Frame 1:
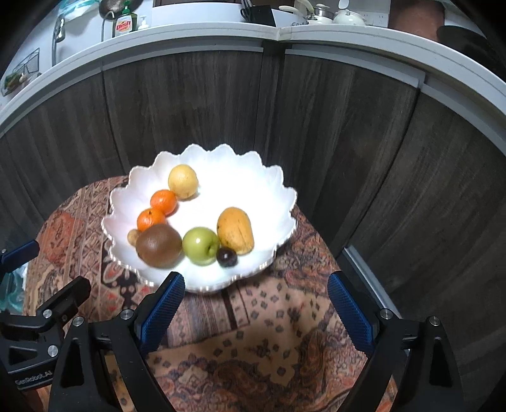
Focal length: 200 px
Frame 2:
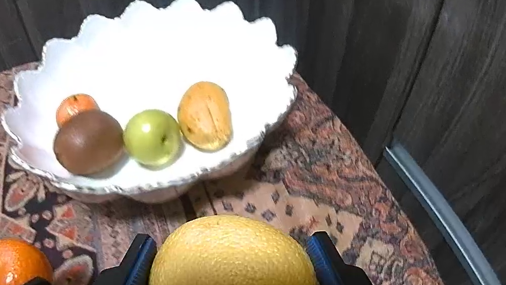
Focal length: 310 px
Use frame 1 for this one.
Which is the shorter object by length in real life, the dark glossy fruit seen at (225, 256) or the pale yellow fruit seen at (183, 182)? The dark glossy fruit.
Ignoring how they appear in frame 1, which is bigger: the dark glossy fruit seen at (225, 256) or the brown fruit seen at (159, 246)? The brown fruit.
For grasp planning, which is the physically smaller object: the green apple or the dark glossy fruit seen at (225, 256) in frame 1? The dark glossy fruit.
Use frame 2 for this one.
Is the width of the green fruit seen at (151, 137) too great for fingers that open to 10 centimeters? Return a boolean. False
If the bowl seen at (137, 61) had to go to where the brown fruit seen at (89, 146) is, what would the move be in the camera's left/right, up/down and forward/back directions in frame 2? Left by 0.0 centimeters; down by 10.9 centimeters; back by 12.5 centimeters.
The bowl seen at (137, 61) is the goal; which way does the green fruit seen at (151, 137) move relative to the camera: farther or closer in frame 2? Farther.
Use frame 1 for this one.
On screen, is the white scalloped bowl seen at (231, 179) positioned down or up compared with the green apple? Up.
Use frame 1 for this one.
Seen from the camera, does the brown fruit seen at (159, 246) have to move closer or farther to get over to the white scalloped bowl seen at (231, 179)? Farther.
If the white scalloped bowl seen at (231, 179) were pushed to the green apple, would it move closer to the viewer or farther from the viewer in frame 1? Closer.
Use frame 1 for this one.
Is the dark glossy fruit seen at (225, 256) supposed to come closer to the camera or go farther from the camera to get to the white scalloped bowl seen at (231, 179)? Farther.
